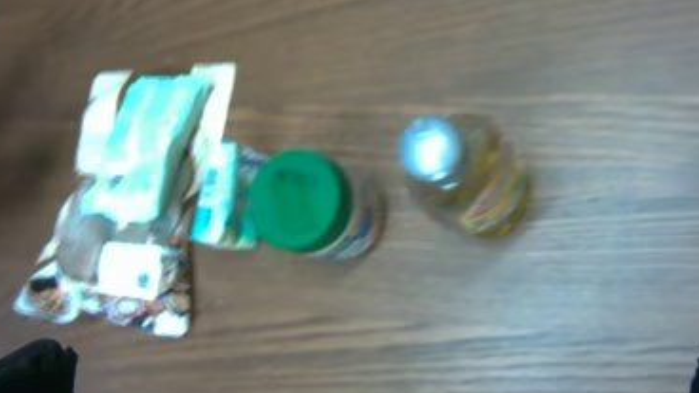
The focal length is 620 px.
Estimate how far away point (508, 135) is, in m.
0.443
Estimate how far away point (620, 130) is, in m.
0.418
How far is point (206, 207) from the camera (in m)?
0.456
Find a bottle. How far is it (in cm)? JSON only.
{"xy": [466, 169], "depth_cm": 30.0}
